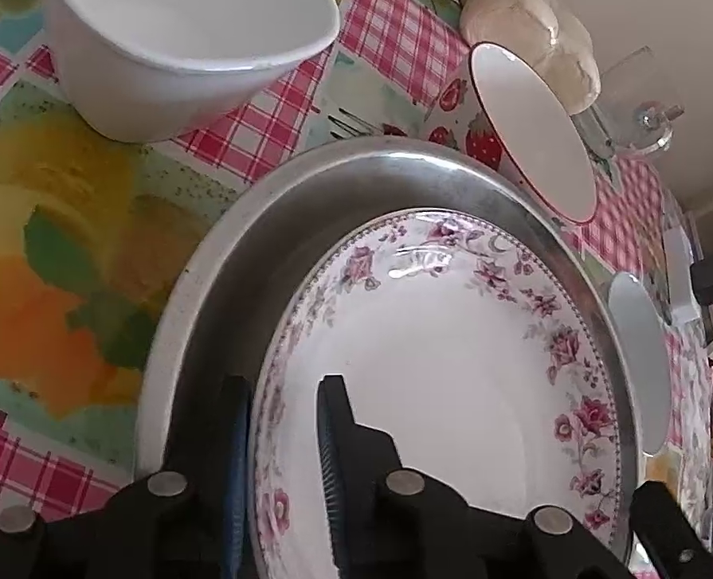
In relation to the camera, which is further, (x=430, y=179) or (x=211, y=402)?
(x=430, y=179)

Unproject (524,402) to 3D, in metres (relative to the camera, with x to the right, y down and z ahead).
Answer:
(0.077, 0.051, 0.207)

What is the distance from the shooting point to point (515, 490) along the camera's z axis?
191 mm

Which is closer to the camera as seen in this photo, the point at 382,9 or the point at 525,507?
the point at 525,507

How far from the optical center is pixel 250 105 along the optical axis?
0.206 meters

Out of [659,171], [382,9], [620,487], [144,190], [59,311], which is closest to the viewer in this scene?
[59,311]

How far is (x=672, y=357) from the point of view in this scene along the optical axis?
447mm

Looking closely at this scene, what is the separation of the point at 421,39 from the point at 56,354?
30.8 centimetres

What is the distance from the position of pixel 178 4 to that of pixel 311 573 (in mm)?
234

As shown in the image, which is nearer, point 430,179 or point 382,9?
point 430,179

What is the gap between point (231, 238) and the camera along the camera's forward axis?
11.7 centimetres

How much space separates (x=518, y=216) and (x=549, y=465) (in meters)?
0.111

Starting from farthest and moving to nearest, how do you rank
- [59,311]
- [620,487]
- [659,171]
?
1. [659,171]
2. [620,487]
3. [59,311]

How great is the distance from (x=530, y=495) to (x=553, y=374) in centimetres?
5.5

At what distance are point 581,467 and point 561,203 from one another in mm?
129

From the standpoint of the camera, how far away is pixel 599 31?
506 mm

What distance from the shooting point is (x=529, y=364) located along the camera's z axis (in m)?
0.209

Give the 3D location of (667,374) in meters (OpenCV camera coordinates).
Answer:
(0.219, 0.061, 0.287)

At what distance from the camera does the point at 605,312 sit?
210mm

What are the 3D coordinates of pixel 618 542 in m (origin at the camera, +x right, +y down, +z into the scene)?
(0.121, 0.112, 0.174)

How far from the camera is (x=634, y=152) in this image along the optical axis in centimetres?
43.1

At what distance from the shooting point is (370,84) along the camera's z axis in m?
0.263

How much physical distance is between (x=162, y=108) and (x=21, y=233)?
6.3 centimetres
